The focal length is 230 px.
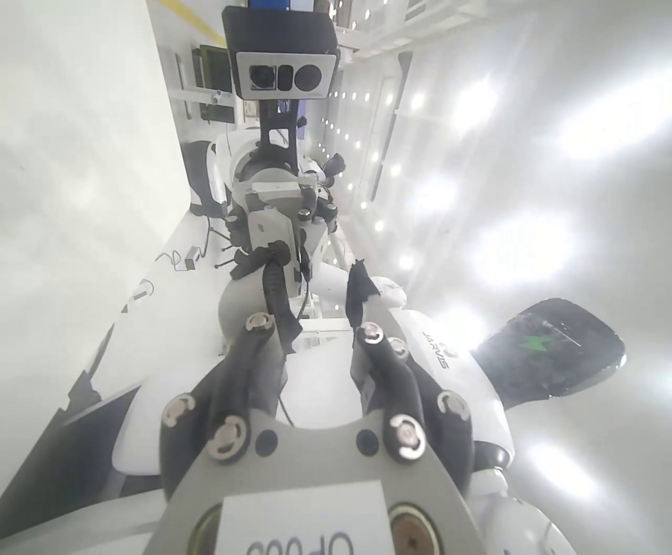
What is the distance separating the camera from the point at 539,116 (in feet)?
10.929

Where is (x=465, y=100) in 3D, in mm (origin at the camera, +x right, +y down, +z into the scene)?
(2537, -3120, 4168)

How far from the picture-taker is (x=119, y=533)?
1.114 feet

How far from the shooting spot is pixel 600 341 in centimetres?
42.3

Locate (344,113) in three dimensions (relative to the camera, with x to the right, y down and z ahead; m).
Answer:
(0.583, -4.430, 6.393)

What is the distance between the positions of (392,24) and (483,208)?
13.739ft

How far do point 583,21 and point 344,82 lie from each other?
15.062 feet

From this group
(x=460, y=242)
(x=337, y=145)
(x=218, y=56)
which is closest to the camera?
(x=218, y=56)

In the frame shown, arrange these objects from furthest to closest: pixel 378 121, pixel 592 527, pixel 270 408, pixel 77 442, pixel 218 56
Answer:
pixel 378 121 → pixel 592 527 → pixel 218 56 → pixel 77 442 → pixel 270 408

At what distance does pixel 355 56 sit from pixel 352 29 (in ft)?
1.824

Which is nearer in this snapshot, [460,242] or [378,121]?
[460,242]

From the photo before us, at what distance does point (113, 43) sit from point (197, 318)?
2620 millimetres

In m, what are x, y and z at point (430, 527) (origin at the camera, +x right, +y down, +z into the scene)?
(0.021, 0.049, 0.046)

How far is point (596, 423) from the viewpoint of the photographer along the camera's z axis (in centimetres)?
281.3

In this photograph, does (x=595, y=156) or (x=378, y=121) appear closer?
(x=595, y=156)

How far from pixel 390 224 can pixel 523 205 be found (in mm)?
2760

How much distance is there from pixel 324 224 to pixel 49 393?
367 mm

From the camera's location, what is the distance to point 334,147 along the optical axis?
6.603m

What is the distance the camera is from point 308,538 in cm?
4.3

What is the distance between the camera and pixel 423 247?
5.216 meters

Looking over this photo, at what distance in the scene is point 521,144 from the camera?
3541 mm

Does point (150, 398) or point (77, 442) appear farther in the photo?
point (77, 442)

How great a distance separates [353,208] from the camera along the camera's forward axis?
6.903 m
